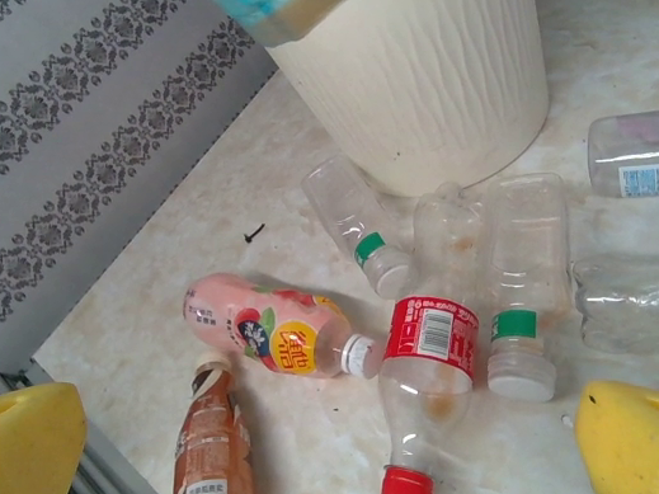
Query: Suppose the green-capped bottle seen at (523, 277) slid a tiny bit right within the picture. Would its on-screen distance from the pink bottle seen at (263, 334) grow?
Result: yes
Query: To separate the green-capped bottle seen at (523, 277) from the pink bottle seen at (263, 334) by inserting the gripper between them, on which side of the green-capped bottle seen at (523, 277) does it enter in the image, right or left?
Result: left
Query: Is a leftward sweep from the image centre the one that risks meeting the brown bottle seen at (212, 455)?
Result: yes
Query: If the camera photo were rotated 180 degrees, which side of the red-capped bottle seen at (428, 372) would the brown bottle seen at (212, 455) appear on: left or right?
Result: right
